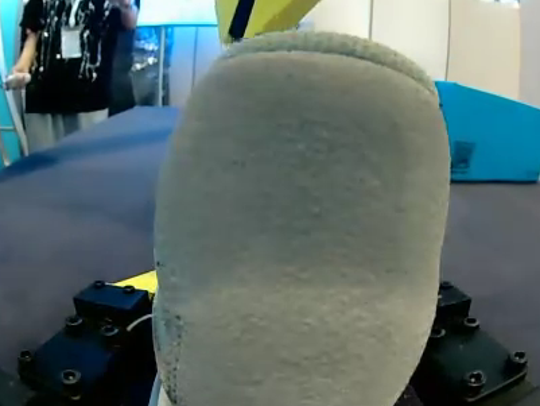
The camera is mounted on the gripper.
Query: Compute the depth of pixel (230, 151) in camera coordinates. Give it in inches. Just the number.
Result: 1.9
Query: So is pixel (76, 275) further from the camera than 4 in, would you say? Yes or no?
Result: Yes
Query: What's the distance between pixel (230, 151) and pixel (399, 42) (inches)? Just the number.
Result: 95.2
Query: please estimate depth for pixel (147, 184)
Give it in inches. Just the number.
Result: 11.4
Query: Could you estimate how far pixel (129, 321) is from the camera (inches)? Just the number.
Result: 2.6
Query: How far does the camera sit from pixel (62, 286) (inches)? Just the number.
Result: 5.4
